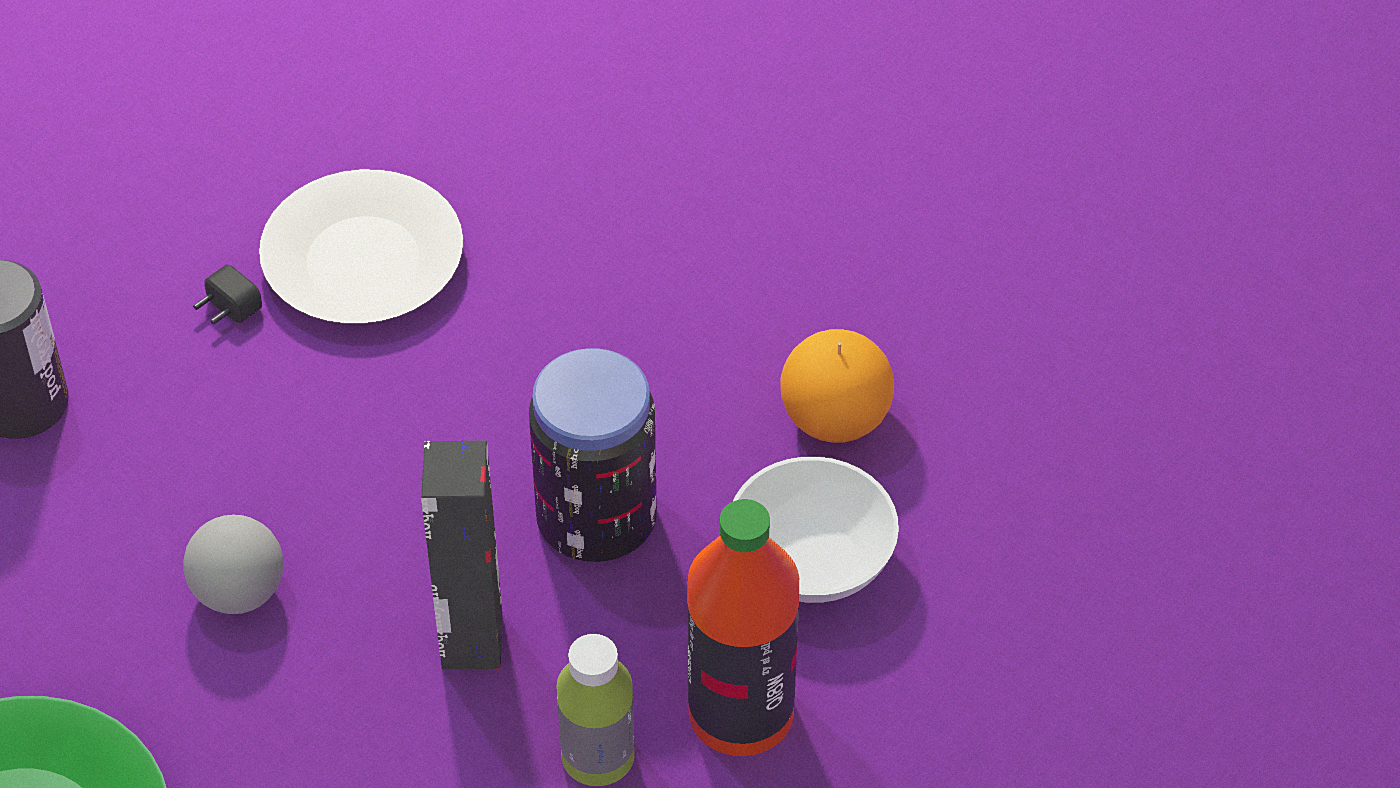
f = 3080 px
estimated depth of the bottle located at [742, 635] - 1.9 meters
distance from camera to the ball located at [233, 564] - 2.0 meters
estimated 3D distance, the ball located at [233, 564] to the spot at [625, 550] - 0.3 meters
